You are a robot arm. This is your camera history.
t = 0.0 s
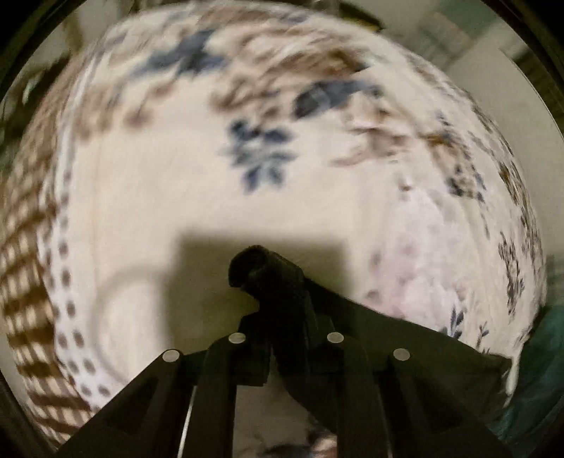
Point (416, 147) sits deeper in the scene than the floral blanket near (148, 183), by 0.074 m.
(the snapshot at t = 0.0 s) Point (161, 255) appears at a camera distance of 0.101 m.
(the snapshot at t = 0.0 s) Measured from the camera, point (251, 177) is 0.123 m away.
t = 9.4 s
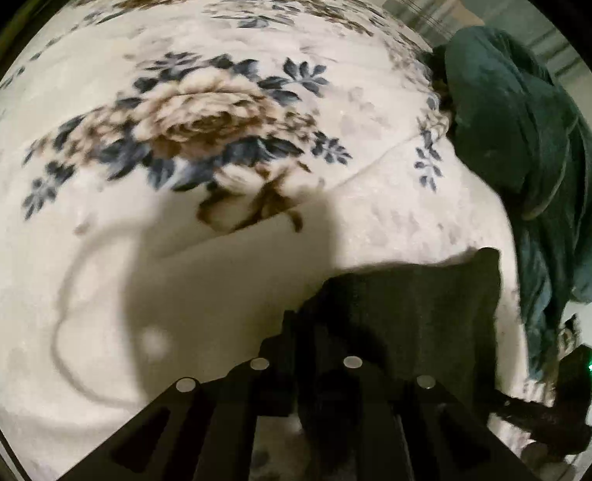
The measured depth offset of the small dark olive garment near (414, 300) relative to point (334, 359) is 0.078 m.
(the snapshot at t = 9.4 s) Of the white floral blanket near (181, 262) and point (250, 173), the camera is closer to the white floral blanket near (181, 262).
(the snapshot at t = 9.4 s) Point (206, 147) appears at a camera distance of 0.131 m.
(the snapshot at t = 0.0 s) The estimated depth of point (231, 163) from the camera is 0.121 m.
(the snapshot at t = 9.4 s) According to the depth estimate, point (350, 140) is 0.184 m from the camera.
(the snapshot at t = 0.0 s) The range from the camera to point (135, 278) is 0.094 m.
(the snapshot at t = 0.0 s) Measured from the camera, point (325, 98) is 0.157 m away.
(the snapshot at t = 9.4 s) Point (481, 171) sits 0.267 m from the camera.
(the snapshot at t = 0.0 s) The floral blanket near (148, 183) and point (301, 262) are 0.100 m apart.
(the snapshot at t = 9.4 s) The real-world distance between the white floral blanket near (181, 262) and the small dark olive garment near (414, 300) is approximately 0.161 m.
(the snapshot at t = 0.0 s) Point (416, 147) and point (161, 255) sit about 0.240 m from each other.
